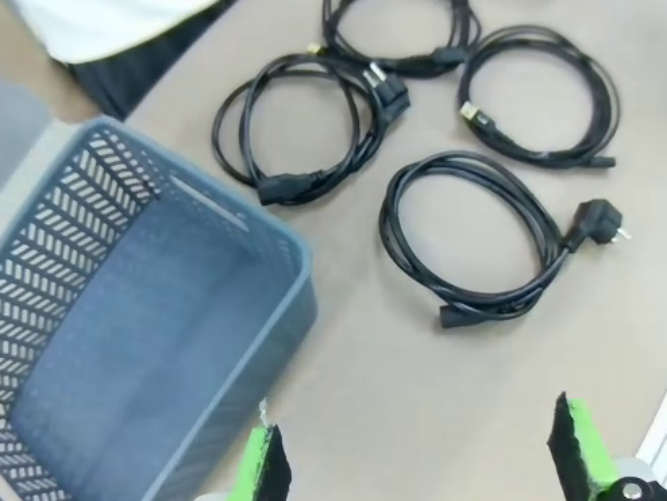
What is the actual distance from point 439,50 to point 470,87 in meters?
0.05

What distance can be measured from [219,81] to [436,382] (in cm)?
37.4

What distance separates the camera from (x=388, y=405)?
374 millimetres

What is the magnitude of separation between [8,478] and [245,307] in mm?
260

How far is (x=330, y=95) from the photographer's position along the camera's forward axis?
0.48m

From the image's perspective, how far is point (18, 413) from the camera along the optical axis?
1.296 ft

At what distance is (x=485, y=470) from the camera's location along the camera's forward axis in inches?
13.73

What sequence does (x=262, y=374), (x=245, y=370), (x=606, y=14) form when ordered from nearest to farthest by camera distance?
(x=245, y=370) → (x=262, y=374) → (x=606, y=14)

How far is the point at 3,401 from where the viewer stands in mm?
384

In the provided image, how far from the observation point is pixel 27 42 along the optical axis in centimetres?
47.1

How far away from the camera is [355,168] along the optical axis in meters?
0.43

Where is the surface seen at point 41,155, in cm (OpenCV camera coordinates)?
(-35.0, -12.1, 51.2)

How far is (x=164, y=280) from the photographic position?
0.42 meters

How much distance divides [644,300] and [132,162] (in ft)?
1.53

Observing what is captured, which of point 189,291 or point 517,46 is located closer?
point 189,291

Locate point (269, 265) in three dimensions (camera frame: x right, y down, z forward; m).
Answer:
(-0.054, 0.012, 0.411)

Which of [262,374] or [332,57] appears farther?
[332,57]
